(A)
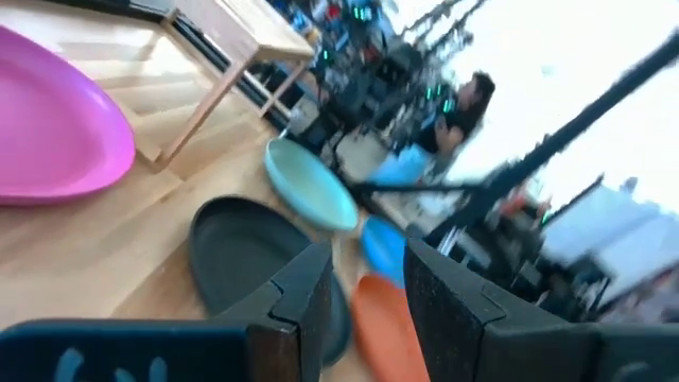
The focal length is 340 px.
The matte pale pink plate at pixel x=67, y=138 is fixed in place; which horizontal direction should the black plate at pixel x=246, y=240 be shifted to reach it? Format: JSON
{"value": "left"}
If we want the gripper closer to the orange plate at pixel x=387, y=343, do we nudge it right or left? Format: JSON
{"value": "right"}
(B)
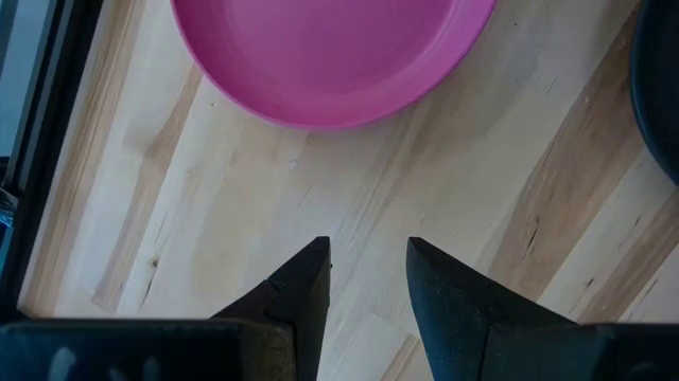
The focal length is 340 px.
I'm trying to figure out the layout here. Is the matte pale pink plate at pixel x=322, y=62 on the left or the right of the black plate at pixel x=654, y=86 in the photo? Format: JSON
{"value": "left"}
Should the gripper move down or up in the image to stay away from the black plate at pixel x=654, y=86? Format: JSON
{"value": "down"}
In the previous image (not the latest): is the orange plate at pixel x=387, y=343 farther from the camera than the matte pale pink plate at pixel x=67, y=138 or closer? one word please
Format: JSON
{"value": "farther"}
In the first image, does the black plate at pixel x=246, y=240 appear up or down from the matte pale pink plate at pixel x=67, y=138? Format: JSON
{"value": "down"}
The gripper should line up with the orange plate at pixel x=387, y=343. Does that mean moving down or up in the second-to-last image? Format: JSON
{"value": "down"}
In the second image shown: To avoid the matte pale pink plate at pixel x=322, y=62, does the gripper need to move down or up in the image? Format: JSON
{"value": "down"}
